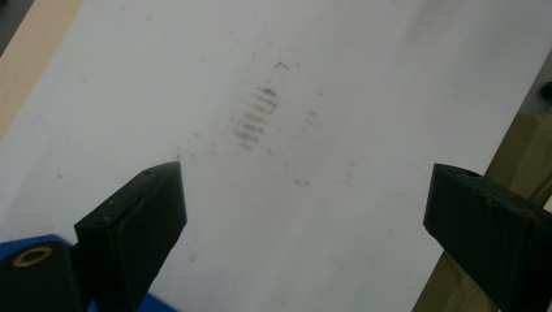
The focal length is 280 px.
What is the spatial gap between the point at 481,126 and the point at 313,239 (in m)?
0.21

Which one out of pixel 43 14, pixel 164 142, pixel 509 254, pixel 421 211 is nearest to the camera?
pixel 509 254

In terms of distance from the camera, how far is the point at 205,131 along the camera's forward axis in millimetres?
318

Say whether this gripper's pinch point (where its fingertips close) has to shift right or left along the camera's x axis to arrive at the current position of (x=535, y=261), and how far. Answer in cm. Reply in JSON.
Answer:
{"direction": "right", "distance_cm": 4.5}

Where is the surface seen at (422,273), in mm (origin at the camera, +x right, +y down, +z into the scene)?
(148, 119, 284)

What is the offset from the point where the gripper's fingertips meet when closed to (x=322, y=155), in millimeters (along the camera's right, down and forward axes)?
(39, -9, 190)

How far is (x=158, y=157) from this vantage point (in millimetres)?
321

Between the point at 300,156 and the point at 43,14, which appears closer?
the point at 300,156

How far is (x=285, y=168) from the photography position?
12.03 inches

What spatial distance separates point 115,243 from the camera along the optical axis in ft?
0.20

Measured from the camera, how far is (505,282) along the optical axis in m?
0.06

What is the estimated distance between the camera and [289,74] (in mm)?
314

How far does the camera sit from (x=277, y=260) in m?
0.30

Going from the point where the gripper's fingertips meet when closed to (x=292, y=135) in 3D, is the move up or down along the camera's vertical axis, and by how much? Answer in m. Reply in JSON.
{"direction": "up", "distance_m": 0.030}

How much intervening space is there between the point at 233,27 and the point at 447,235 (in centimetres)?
31.3

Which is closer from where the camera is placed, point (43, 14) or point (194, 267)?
point (194, 267)

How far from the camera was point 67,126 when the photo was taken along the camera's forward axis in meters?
0.34

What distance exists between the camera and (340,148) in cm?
30.2

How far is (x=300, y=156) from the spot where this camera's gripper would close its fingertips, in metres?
0.19

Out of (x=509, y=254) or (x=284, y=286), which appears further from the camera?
(x=284, y=286)

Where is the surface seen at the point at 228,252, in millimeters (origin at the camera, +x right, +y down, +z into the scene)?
(-52, 104, 304)

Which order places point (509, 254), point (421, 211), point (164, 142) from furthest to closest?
point (164, 142) → point (421, 211) → point (509, 254)

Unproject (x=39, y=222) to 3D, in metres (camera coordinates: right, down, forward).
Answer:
(-0.278, 0.078, 0.329)

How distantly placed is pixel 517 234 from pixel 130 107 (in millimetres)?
357

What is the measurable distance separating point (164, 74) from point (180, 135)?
7.6 cm

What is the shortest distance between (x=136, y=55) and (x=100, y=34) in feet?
0.18

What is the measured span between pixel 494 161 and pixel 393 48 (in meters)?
0.21
